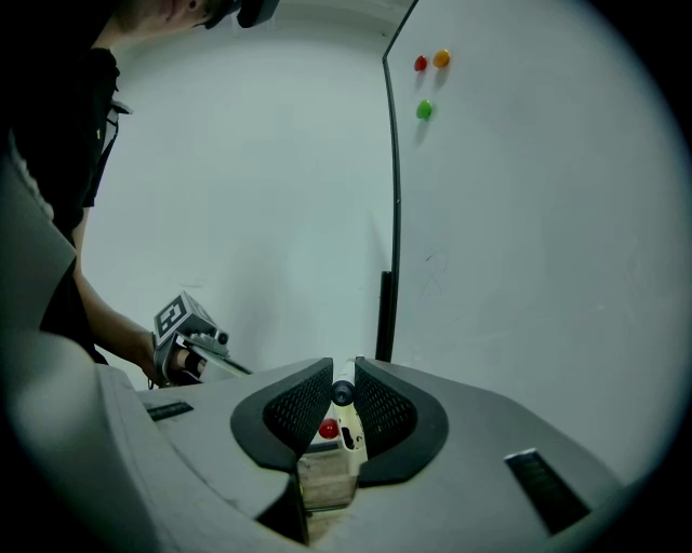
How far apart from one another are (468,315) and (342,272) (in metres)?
0.56

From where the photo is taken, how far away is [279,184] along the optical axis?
22.87 inches

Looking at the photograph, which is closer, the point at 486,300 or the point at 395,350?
the point at 486,300

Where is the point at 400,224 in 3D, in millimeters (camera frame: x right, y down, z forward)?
(79, -75, 230)

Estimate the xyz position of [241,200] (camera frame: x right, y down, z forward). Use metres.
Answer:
(-0.419, -0.297, 0.550)

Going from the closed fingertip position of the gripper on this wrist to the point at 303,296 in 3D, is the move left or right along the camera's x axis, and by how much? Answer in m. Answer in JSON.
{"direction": "left", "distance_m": 0.168}

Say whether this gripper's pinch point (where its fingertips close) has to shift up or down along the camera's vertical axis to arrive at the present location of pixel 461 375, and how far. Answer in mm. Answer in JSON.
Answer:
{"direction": "down", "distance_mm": 36}

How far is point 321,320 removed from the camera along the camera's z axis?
25.97 inches

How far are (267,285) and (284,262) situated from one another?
0.368 feet

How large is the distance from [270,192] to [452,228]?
0.66m

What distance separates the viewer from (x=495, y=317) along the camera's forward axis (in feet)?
0.30

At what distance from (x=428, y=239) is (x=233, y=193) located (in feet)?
2.37

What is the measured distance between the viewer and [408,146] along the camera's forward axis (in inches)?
7.76

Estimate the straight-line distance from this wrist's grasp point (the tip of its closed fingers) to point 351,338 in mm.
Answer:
635

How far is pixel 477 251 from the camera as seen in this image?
11.1cm

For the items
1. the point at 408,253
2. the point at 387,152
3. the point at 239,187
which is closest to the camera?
the point at 408,253

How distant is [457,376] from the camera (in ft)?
0.39

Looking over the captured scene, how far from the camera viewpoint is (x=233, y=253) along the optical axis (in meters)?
0.56

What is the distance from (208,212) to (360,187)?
64.9 cm

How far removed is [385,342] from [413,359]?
7.0cm

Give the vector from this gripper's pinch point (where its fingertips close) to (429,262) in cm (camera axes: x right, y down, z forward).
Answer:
(9.9, -6.6, 6.3)

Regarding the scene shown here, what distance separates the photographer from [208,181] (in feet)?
1.65

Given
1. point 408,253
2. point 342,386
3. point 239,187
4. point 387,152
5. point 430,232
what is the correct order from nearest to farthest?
point 342,386 < point 430,232 < point 408,253 < point 239,187 < point 387,152

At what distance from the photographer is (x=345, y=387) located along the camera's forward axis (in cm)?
9.5

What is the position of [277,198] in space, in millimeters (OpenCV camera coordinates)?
(-277, -305, 584)

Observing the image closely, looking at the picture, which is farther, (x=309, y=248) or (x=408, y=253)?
(x=309, y=248)

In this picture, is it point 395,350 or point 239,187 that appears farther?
point 239,187
